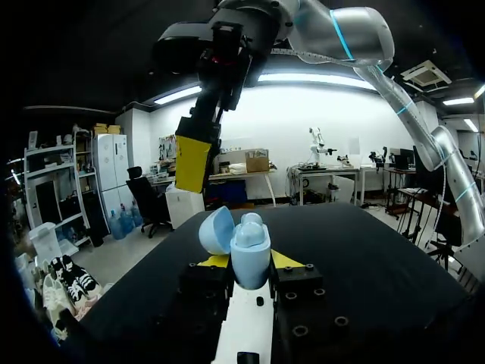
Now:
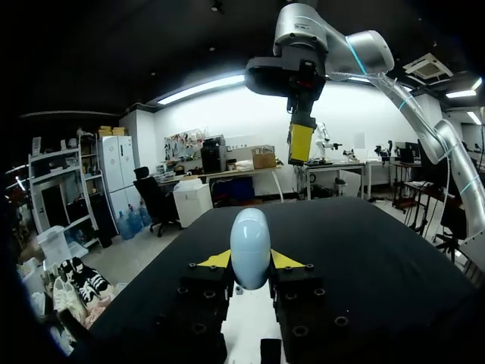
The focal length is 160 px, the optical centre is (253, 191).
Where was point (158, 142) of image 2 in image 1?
[153, 142]
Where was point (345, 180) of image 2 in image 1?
[339, 186]
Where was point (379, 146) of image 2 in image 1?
[373, 152]
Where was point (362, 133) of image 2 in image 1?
[357, 139]
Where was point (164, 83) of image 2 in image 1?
[161, 82]
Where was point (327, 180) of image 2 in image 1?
[320, 186]
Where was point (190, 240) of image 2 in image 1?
[179, 241]
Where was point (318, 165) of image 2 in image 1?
[312, 170]
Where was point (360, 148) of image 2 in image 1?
[354, 154]
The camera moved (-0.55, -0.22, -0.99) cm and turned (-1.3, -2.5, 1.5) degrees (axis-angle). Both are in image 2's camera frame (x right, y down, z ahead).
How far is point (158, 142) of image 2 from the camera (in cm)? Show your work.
Same point in image 1: (153, 142)
Lens distortion: too large to triangulate
Depth by eye ≈ 330.5 cm
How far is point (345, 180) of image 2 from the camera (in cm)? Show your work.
Same point in image 1: (339, 186)
Lens distortion: too large to triangulate
Depth by eye ≈ 259.1 cm
